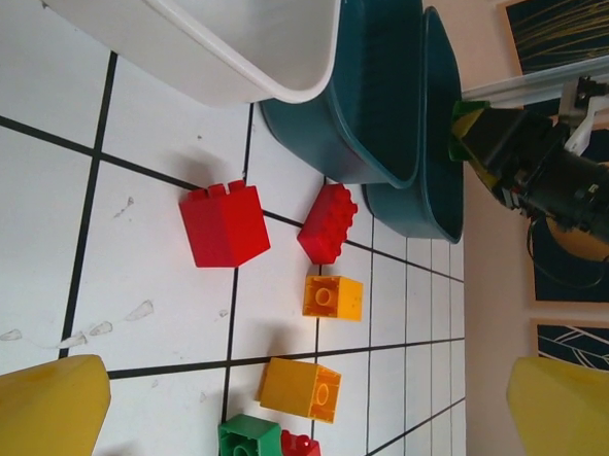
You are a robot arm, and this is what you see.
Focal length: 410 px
<question>Point (570, 375) is how far from point (283, 336) (cm)? Roughly is fine.</question>
<answer>The distance is about 23 centimetres.</answer>
<question>Tell me how far into the scene point (381, 123) sits, measured from the camera. Answer in cm. Roughly is fine.</question>
<answer>The depth is 39 centimetres.</answer>
<question>Straight-line distance, point (597, 158) to point (419, 370) (cm)? Roughly is fine.</question>
<answer>It comes to 52 centimetres.</answer>
<question>Depth of point (419, 370) from the viewer (cm)? Roughly is fine.</question>
<answer>Approximately 53 centimetres.</answer>
<question>Judging by depth only, is point (75, 334) nearer to the viewer than point (283, 336)? Write 1 for yes and 0 for no.</question>
<answer>1</answer>
<question>Depth estimate for point (530, 86), please. Answer in cm. Roughly is fine.</question>
<answer>Around 78 centimetres.</answer>
<question>Camera distance of point (570, 375) (cm)? Roughly is fine.</question>
<answer>8 centimetres.</answer>
<question>How far away from the viewer does point (597, 158) sit (cm)? Roughly is fine.</question>
<answer>Roughly 72 centimetres from the viewpoint.</answer>
